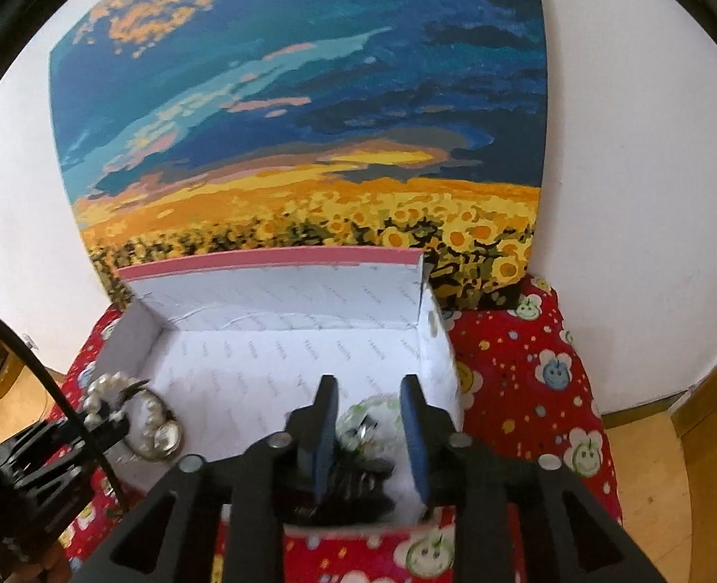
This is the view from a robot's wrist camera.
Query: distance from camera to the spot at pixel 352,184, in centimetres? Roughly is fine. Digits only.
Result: 21
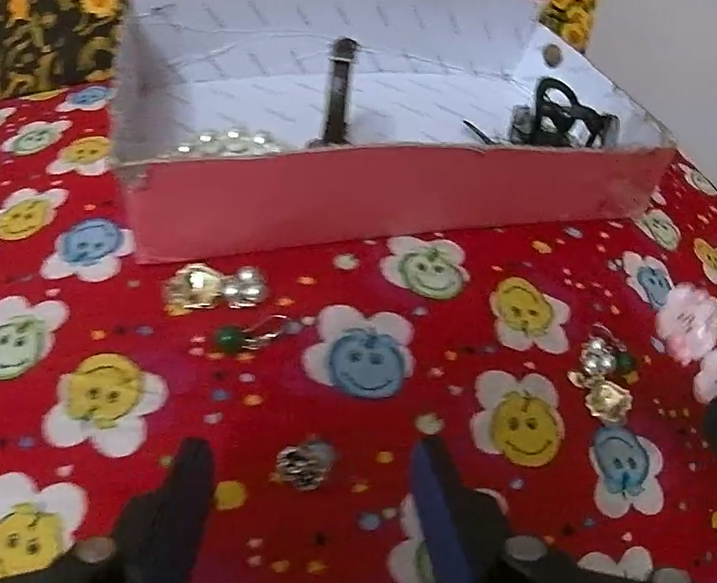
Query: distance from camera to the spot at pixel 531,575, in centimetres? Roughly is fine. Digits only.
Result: 7
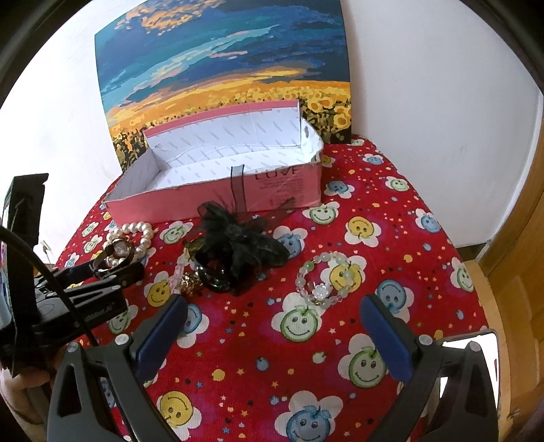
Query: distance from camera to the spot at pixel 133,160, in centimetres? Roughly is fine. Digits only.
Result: 36
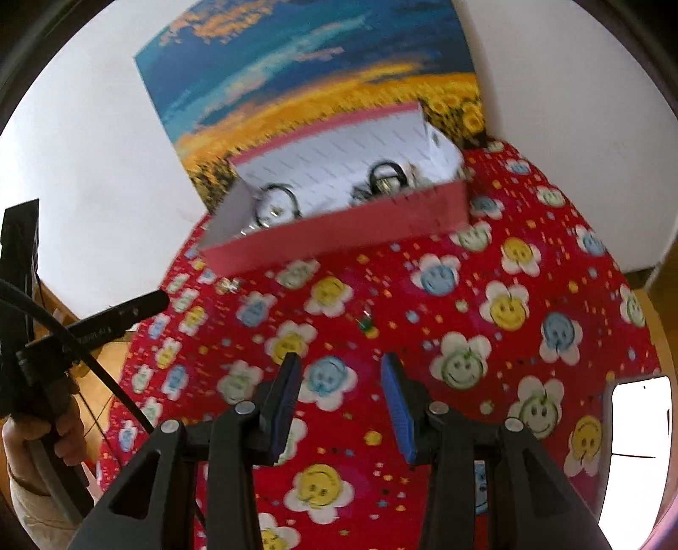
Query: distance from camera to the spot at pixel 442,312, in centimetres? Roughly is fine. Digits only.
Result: 17
